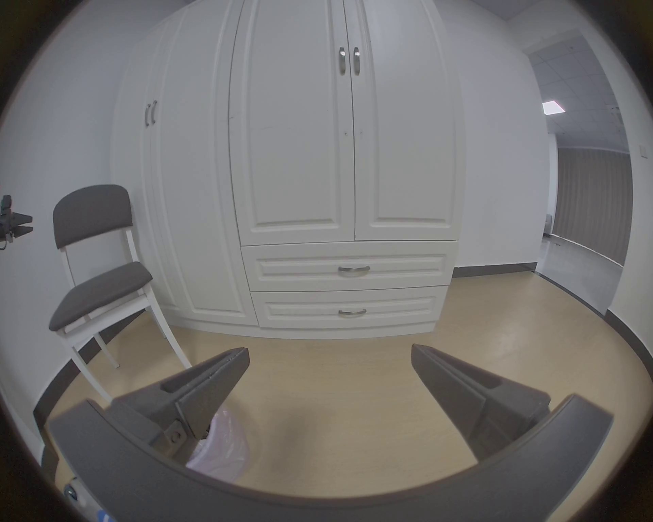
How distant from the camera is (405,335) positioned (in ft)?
2.424

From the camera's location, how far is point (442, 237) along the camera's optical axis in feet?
1.825

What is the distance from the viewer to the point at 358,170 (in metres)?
0.495

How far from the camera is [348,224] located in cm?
55.6

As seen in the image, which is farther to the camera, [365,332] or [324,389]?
[365,332]

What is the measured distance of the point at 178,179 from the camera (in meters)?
0.499

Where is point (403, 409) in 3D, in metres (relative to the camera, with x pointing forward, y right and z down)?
(0.424, 0.243, 0.466)

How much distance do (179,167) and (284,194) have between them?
0.434 metres

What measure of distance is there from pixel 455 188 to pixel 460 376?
0.659 m

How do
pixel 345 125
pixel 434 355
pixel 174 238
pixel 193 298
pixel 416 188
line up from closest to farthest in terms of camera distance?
pixel 434 355 < pixel 345 125 < pixel 416 188 < pixel 174 238 < pixel 193 298

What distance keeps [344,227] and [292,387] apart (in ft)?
1.899

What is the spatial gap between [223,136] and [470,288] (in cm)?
163.2

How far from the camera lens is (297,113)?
0.433 m

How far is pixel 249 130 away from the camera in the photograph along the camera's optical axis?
17.72 inches

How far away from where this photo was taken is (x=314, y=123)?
0.445m

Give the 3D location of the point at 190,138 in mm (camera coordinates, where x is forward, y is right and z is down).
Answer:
(445, -482, -436)

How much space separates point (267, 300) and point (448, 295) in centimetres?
109.2

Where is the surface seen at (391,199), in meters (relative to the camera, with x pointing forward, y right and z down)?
(0.522, 0.207, -0.196)

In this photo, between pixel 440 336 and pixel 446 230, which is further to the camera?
pixel 440 336

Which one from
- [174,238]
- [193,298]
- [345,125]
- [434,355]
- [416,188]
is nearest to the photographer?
[434,355]

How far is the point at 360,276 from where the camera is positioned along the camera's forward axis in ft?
2.022

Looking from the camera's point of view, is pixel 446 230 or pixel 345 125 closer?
pixel 345 125

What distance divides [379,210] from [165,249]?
882mm
